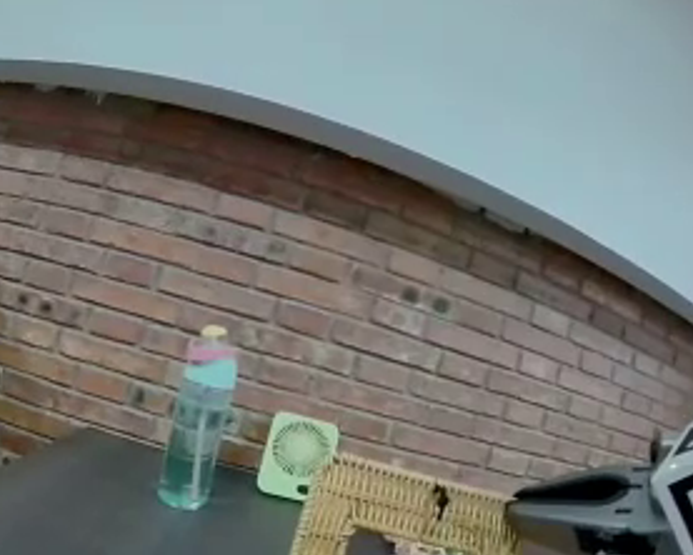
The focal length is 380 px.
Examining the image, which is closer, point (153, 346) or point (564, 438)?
point (153, 346)

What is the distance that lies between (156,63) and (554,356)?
1.055 metres

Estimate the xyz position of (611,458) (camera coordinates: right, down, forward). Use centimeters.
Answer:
(73.2, 46.3, 80.2)

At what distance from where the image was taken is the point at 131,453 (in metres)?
0.611

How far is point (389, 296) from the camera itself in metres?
0.799

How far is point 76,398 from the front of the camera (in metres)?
0.685

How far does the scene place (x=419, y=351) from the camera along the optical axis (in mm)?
787

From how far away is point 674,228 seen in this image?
782mm

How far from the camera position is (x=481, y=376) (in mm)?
795

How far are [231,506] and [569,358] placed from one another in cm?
82.8

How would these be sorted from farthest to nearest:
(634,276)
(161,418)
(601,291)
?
(601,291), (634,276), (161,418)

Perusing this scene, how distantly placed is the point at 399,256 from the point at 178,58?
58.4cm

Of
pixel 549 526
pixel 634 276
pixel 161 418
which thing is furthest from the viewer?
pixel 634 276

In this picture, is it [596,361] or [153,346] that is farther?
[596,361]

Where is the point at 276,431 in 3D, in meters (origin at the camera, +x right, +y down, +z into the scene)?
(-0.141, 0.292, 0.685)

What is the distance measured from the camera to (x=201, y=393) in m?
0.508

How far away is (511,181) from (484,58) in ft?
0.937

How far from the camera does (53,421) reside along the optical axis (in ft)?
2.192

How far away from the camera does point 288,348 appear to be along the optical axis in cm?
75.5

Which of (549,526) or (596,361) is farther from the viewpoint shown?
(596,361)

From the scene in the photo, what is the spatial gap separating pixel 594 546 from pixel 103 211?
950mm

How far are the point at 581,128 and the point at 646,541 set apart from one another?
0.882 meters

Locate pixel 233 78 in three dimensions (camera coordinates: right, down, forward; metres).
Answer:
(-0.207, -0.373, 0.690)
